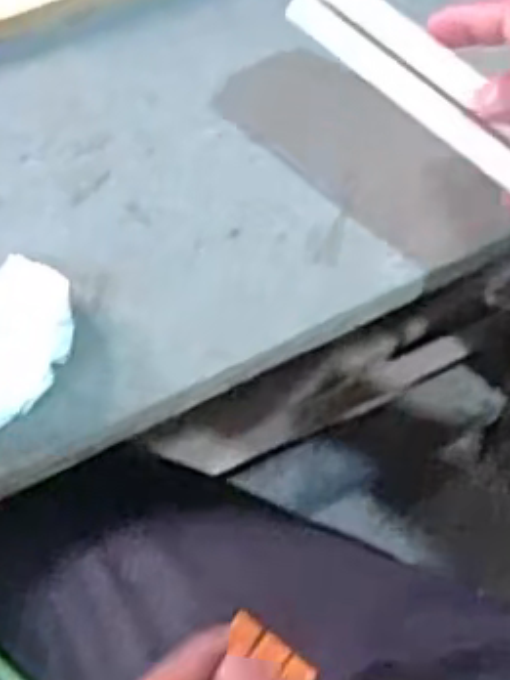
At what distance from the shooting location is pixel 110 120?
0.54 m

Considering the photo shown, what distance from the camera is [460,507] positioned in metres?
0.96

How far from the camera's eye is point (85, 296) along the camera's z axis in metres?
0.50

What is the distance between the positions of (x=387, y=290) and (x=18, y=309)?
0.524ft

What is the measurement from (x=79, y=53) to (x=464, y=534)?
560mm

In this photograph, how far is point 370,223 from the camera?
1.720ft

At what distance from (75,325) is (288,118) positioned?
0.15 meters

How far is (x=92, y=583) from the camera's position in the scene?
47.0 cm

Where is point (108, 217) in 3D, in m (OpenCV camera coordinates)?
(-0.067, -0.057, 0.523)

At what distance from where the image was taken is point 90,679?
1.504 feet

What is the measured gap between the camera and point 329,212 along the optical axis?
52.6 centimetres

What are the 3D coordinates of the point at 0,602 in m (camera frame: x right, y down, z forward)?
(-0.106, 0.109, 0.496)

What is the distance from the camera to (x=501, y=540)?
94.9 cm

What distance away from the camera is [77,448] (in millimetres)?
483

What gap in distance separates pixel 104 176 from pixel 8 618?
7.77 inches

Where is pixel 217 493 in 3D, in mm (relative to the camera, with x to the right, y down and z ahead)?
(-17, 70, 536)
